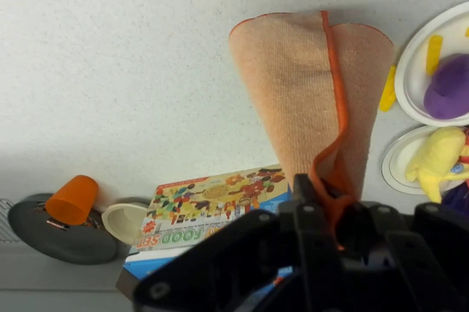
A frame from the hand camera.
For the bowl at (124, 221) to be centred across the width of the image, it must move to the right.
The move from the bowl at (124, 221) to the orange cup at (73, 200) in camera left/right, up/down and forward/back is 50 mm to the left, 64 mm up and 119 mm back.
